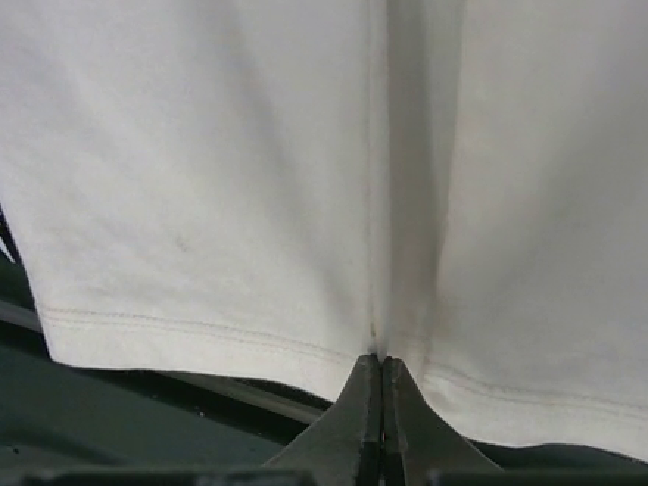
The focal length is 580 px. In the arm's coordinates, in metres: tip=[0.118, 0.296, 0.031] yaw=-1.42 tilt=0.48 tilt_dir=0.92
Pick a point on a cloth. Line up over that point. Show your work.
Cloth: at (535, 170)
Going straight down, the gripper lands at: (398, 345)
Error right in the image ≈ 0.030 m
Error up in the image ≈ 0.052 m
Image right, in the arm's axes = (cos(yaw), sin(yaw)) = (cos(-1.42), sin(-1.42)) = (0.150, -0.989)
Image up, in the arm's axes = (-sin(yaw), cos(yaw)) = (0.989, 0.150)
Move = error right × image right + error up × image up = 0.030 × (0.150, -0.989) + 0.052 × (0.989, 0.150) = (0.056, -0.022) m
Target = tip + move = (0.118, 0.296) + (0.056, -0.022) = (0.174, 0.274) m
Length of the move = √(0.056² + (-0.022)²) = 0.060 m
Already lined up (within 0.02 m)? 0.060 ≥ 0.02, so no
